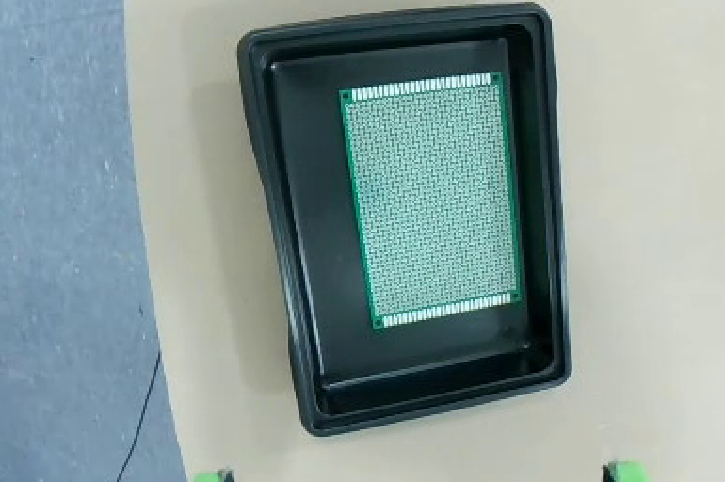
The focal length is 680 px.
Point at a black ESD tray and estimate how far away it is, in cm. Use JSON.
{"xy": [364, 375], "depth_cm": 34.5}
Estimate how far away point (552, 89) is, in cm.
29.9
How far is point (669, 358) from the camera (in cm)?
39.5
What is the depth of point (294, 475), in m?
0.355
